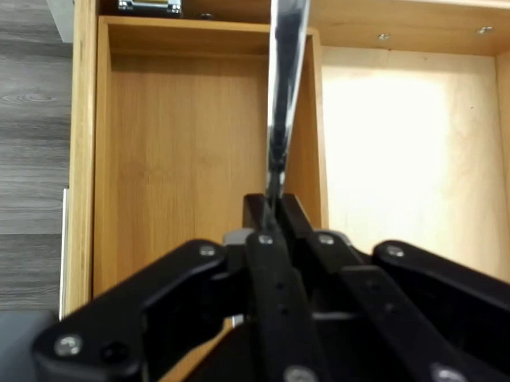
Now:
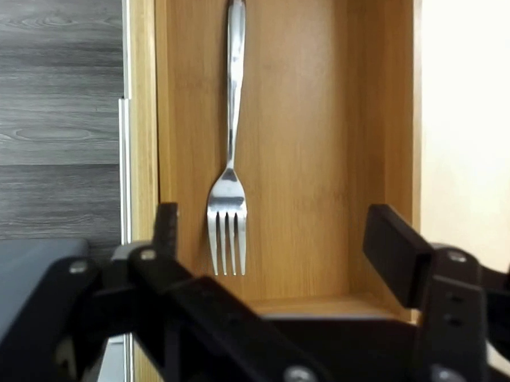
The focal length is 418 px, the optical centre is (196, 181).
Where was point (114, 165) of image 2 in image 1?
hidden
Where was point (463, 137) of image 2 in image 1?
[380, 222]
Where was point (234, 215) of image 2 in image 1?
hidden
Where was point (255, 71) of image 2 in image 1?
[191, 163]
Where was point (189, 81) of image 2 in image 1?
[131, 172]
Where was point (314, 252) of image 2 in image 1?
hidden
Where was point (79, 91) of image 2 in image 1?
[53, 163]
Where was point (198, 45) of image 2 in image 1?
[141, 140]
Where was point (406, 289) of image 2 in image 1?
on the gripper
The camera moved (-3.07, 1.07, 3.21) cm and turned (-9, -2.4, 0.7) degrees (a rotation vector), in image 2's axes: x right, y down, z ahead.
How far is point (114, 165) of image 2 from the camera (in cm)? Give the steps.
In image 1: hidden, so can't triangulate
Depth ≈ 99.2 cm
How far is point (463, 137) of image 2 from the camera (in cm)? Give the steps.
In image 1: (380, 222)
Lens distortion: small
Corrected for the turn = (380, 222) rotated by (9, 2.4, -0.7) degrees = (401, 154)
Parallax in x = 401 − 463 = -62 px
Pixels from centre = 401 − 196 = 205 px
Depth = (focal length × move right − pixels from centre × move ahead) ÷ parallax = (418 × (-3.07) − 205 × 3.21) ÷ (-62) = (-1283.26 − 658.05) ÷ (-62) = -1941.31 ÷ (-62) = 31.3 cm
